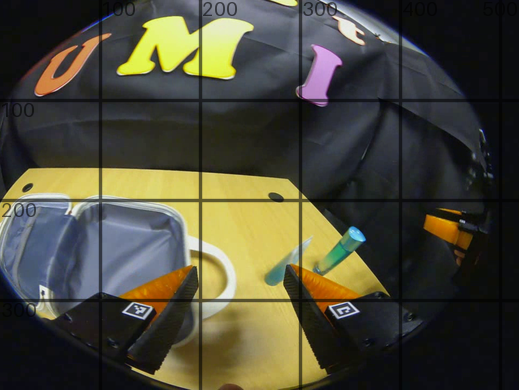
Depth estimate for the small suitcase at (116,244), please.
204 mm.
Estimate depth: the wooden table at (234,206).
423 mm.
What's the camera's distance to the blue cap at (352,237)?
249 mm.
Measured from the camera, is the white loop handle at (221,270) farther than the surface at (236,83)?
No.
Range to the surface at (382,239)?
689 mm.
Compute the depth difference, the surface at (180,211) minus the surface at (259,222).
-57 mm.
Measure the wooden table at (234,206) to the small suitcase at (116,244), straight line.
291 mm.
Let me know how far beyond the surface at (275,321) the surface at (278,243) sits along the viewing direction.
160 mm.
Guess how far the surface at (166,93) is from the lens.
315 mm.
